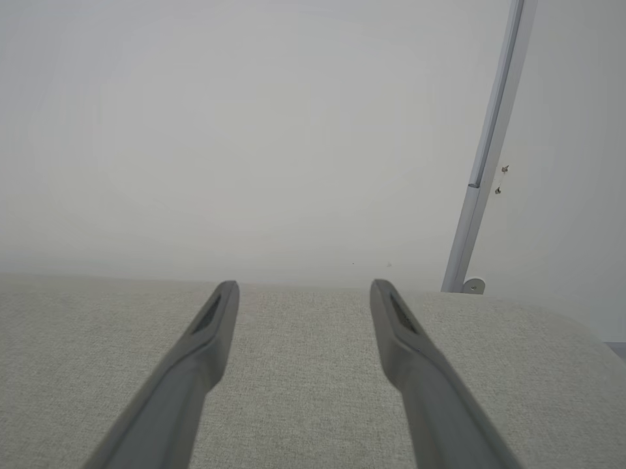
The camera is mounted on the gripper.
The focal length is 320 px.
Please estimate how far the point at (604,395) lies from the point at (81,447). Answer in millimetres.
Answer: about 447 millimeters
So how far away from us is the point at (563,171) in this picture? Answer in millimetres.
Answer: about 578 millimeters
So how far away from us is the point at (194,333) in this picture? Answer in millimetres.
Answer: about 87 millimeters
